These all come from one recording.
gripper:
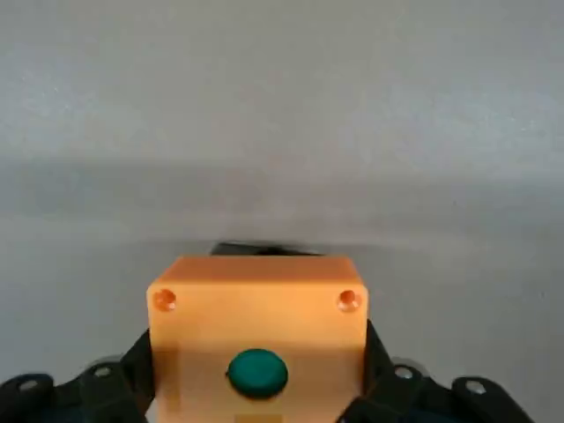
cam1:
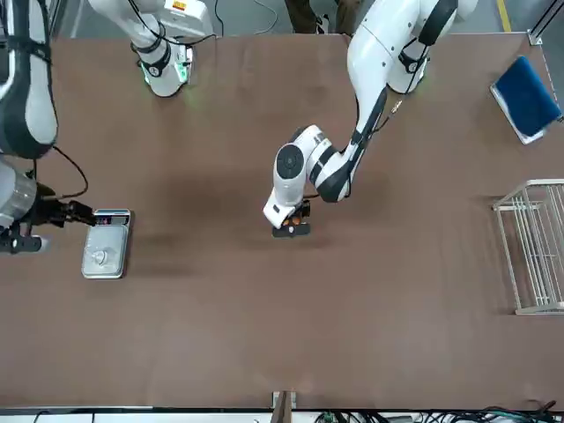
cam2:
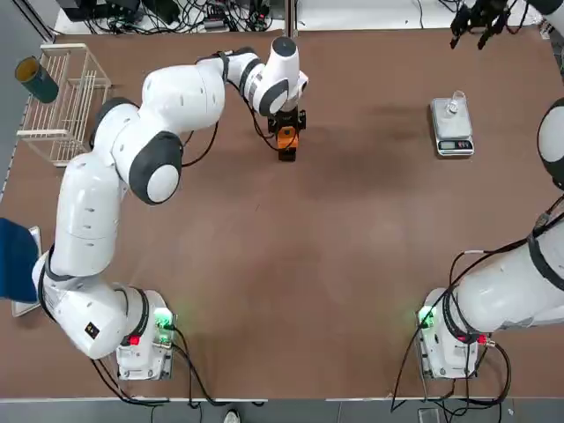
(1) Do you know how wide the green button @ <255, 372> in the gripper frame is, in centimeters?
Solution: 2.2
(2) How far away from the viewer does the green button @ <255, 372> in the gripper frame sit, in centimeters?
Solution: 12.0
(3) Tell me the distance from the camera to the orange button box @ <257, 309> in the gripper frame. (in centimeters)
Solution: 11.7
